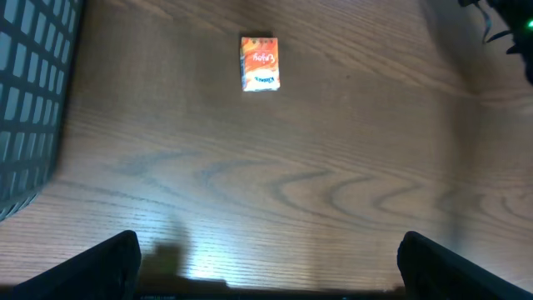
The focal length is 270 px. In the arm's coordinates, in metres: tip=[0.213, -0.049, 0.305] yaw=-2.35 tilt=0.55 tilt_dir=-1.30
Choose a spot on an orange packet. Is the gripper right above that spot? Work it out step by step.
Orange packet: pixel (260, 67)
Going straight down, the gripper lands at: (204, 175)
Offset right in the picture: about 0.073 m
Offset up in the picture: about 0.157 m
Picture right, in the arm's axes = (cos(yaw), sin(yaw)) = (cos(-2.35), sin(-2.35)) = (-0.703, -0.711)
Picture up, in the arm's axes = (-sin(yaw), cos(yaw)) = (0.711, -0.703)
Move = offset right * picture right + offset up * picture up = 0.073 * (-0.703, -0.711) + 0.157 * (0.711, -0.703) = (0.060, -0.162) m
Goal = tip + move = (0.213, -0.049) + (0.060, -0.162) = (0.273, -0.211) m
Distance to move = sqrt(0.060^2 + (-0.162)^2) = 0.173 m
Lined up (within 0.02 m)? 0.173 >= 0.02, so no
